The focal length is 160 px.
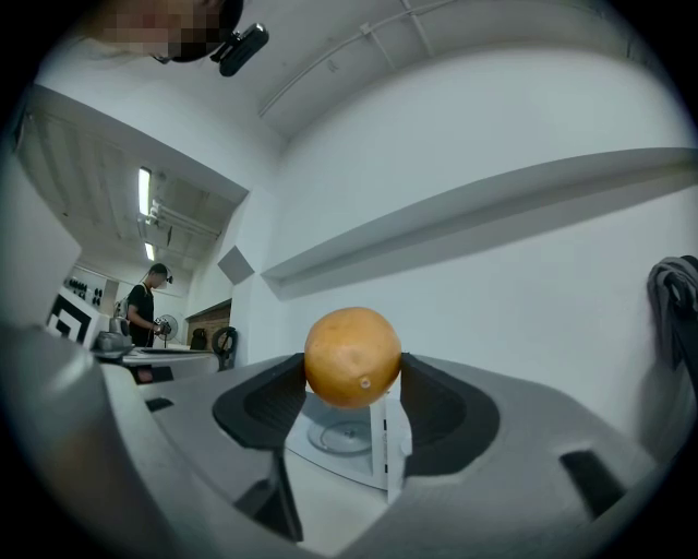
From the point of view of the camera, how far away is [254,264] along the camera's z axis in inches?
36.14

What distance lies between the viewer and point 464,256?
19.10 inches

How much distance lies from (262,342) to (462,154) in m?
1.230

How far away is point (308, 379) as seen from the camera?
3.39 inches

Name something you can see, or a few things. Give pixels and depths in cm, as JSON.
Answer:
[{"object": "orange fruit", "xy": [350, 356], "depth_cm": 7.9}]

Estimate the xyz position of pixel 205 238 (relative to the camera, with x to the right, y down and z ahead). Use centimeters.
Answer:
(-327.2, -81.0, 298.1)

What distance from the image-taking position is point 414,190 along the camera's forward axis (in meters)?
0.465

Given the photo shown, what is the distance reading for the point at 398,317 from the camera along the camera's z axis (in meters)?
0.568

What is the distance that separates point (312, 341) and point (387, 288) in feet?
1.823

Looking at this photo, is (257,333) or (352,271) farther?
(257,333)

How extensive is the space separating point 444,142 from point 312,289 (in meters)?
0.866

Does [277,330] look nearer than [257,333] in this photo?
No

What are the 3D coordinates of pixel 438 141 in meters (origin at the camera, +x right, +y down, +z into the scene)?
(0.316, -0.474, 0.449)

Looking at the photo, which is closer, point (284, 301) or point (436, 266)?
point (436, 266)

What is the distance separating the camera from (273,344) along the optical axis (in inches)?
34.69

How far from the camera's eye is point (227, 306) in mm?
1576

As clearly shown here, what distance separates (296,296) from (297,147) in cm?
134.8

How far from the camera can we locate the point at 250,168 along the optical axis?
3.566 feet
